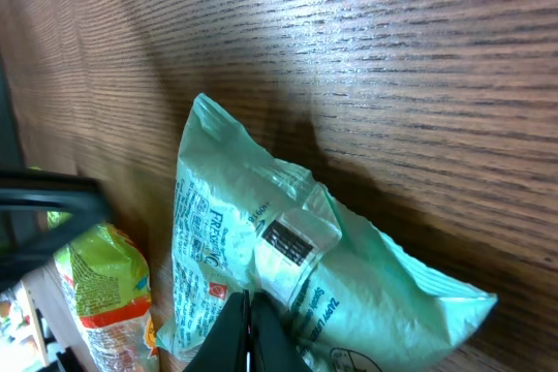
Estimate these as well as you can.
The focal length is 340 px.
Compared with the pale teal plastic packet, the jaws are further to the left in the image.
If the pale teal plastic packet were picked up and set down at the dark rectangle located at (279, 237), it would have traveled across the image to the left.
the on-screen vertical direction for getting the dark rectangle to the pale teal plastic packet is down
